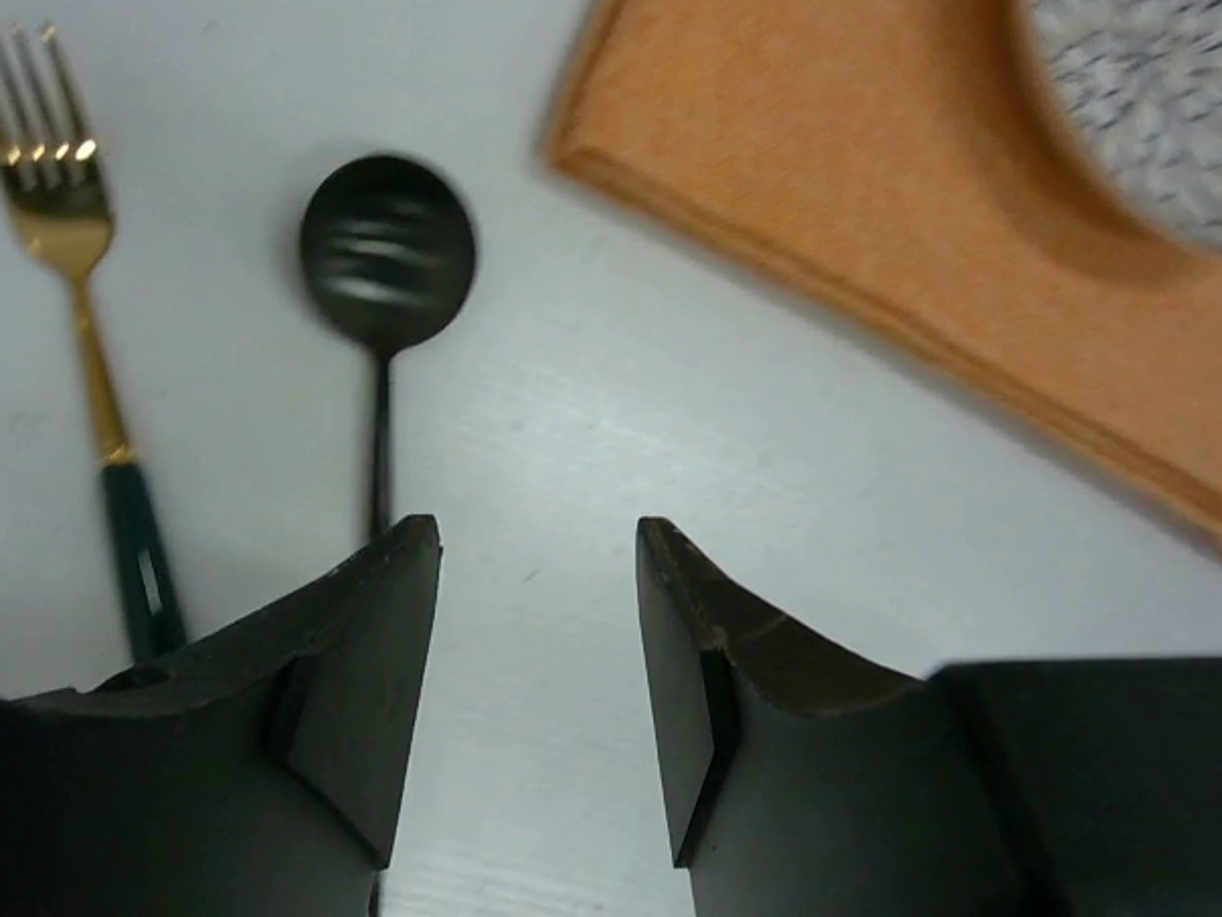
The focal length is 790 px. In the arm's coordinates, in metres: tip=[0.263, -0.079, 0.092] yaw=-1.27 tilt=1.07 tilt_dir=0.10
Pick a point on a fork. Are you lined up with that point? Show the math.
Fork: at (45, 148)
Where the gripper would land, going straight down: (456, 541)
Gap right in the image ≈ -0.110 m
Gap up in the image ≈ 0.100 m
Image right, in the arm's axes = (cos(yaw), sin(yaw)) = (cos(-1.27), sin(-1.27)) = (0.296, -0.955)
Image up, in the arm's axes = (-sin(yaw), cos(yaw)) = (0.955, 0.296)
Move = gap right × image right + gap up × image up = -0.110 × (0.296, -0.955) + 0.100 × (0.955, 0.296) = (0.063, 0.135) m
Target = tip + move = (0.263, -0.079) + (0.063, 0.135) = (0.326, 0.056) m
Distance to move = √(0.063² + 0.135²) = 0.149 m
Lined up (within 0.02 m)? 0.149 ≥ 0.02, so no
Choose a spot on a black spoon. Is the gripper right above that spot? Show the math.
Black spoon: at (387, 239)
Where the gripper would land, going straight down: (456, 541)
Gap right in the image ≈ -0.024 m
Gap up in the image ≈ 0.080 m
Image right, in the arm's axes = (cos(yaw), sin(yaw)) = (cos(-1.27), sin(-1.27)) = (0.296, -0.955)
Image up, in the arm's axes = (-sin(yaw), cos(yaw)) = (0.955, 0.296)
Move = gap right × image right + gap up × image up = -0.024 × (0.296, -0.955) + 0.080 × (0.955, 0.296) = (0.069, 0.047) m
Target = tip + move = (0.263, -0.079) + (0.069, 0.047) = (0.332, -0.032) m
Distance to move = √(0.069² + 0.047²) = 0.083 m
Lined up (within 0.02 m)? 0.083 ≥ 0.02, so no
